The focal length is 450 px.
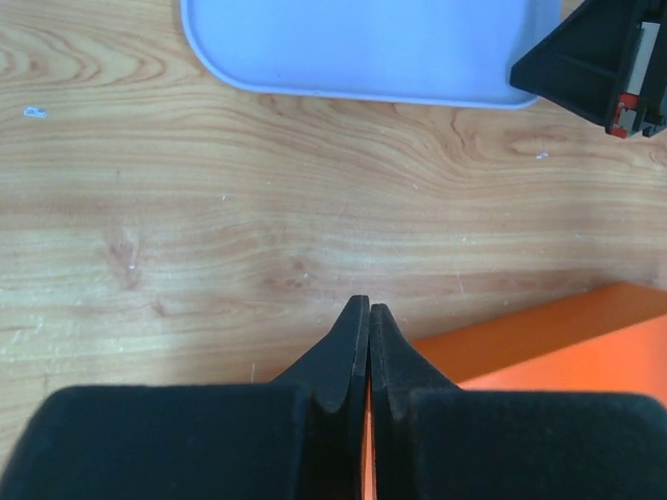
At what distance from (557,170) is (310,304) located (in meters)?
0.191

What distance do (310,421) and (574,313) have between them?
292mm

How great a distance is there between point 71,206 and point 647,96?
27.4 cm

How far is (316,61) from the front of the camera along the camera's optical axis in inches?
9.79

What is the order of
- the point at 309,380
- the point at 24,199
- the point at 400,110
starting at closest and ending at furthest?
the point at 309,380, the point at 24,199, the point at 400,110

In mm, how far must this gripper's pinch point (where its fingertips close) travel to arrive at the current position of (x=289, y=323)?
125

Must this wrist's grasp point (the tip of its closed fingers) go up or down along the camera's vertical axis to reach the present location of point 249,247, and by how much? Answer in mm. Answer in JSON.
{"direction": "up", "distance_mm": 21}

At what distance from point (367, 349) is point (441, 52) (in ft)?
0.737

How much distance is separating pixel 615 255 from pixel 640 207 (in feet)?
0.137

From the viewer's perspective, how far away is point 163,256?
24.5 centimetres

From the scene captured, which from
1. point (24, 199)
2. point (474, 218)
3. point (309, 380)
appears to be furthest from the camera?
point (474, 218)

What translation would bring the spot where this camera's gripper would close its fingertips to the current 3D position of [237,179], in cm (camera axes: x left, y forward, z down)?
(6.3, 10.1, -5.8)

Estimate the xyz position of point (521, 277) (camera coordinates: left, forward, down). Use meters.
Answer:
(-0.130, 0.301, 0.019)

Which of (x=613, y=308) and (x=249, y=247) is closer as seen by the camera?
(x=249, y=247)

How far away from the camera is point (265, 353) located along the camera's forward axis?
0.264 m

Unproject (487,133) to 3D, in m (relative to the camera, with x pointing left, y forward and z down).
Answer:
(-0.099, 0.282, -0.075)

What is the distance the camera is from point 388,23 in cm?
25.5

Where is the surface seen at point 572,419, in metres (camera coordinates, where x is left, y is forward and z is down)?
(-0.017, 0.030, 0.012)

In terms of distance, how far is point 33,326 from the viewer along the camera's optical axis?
235 millimetres

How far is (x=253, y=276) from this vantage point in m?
0.258

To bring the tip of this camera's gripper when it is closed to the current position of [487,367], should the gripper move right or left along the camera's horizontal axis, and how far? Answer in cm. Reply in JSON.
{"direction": "right", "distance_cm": 7.0}

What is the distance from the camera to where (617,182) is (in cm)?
31.2

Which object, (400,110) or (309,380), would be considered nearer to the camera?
(309,380)

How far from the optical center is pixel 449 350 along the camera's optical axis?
26.4 cm

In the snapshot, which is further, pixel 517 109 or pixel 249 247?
pixel 517 109

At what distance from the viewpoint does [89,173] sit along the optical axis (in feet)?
0.762

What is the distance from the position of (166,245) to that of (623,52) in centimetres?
23.8
